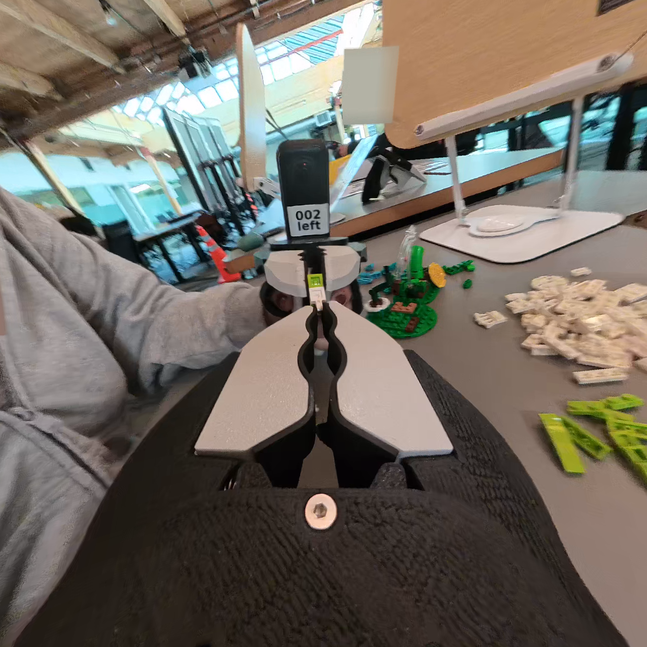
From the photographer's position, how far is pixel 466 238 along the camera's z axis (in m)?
0.427

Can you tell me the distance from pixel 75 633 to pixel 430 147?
1.838 m

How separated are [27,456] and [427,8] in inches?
25.26

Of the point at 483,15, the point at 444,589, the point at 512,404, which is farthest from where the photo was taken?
the point at 483,15

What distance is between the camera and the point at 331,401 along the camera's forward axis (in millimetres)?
76

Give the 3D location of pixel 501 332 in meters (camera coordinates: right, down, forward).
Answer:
(0.159, 0.008, 0.242)

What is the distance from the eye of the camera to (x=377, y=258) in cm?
47.9

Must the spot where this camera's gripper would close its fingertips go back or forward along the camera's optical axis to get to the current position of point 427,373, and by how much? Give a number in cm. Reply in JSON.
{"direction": "back", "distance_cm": 5.8}

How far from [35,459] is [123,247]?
2.631 meters

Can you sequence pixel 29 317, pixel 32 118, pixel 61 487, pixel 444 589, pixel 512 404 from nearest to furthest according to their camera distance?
pixel 444 589
pixel 512 404
pixel 61 487
pixel 29 317
pixel 32 118

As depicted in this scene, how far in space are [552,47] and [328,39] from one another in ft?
22.176

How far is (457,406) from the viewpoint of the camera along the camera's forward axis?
75 millimetres

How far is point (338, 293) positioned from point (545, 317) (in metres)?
0.176

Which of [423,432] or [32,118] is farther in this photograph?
[32,118]

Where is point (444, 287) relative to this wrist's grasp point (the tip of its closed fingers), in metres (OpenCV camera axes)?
(0.150, -0.037, 0.190)

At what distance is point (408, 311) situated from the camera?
0.949 ft

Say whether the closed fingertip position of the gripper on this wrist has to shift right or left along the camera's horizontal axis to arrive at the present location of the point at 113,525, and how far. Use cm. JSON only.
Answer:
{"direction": "left", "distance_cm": 3.9}

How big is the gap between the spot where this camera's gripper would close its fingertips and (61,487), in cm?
25.3

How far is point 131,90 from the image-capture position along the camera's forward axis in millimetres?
4427

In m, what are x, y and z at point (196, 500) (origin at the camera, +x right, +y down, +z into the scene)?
(-0.025, 0.034, 0.053)

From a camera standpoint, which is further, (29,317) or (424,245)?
(424,245)

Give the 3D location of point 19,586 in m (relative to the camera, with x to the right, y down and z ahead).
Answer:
(-0.207, 0.179, 0.185)

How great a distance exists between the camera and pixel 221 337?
316mm

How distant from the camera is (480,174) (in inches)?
22.67

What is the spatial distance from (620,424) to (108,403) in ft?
1.325

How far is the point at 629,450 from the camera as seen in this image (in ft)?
0.452

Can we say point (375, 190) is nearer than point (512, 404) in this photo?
No
